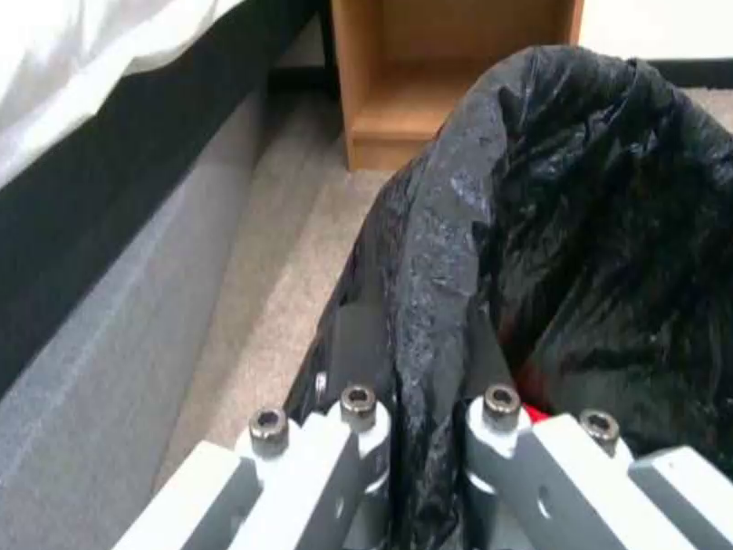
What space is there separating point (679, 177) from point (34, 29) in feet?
1.203

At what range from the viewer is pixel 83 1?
320 millimetres

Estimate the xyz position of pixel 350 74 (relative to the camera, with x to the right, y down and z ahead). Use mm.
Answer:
(-30, -273, 814)

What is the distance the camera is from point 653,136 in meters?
0.175

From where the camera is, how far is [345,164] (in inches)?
35.50

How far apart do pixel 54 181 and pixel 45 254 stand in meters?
0.046

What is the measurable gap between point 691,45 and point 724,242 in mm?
946

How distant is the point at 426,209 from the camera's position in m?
0.120

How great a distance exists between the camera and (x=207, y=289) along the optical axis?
0.637 metres

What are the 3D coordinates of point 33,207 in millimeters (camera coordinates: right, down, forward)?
(-254, -39, 337)

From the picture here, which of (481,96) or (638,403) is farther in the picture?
(638,403)

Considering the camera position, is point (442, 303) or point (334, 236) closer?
point (442, 303)

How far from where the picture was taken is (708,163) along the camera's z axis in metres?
0.176

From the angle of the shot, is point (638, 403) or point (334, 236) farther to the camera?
point (334, 236)

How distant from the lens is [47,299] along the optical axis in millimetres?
370

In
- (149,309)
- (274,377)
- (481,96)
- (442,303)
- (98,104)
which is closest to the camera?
(442,303)

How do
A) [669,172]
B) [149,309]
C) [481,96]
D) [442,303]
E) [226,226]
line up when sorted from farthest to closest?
[226,226], [149,309], [669,172], [481,96], [442,303]

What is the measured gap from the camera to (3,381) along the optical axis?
339mm

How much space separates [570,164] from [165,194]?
18.29 inches

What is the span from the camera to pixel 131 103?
0.420 metres

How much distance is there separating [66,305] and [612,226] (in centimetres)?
42.5

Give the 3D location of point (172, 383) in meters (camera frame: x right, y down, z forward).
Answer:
(-0.235, 0.099, 0.532)

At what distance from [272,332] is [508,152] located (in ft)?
1.695
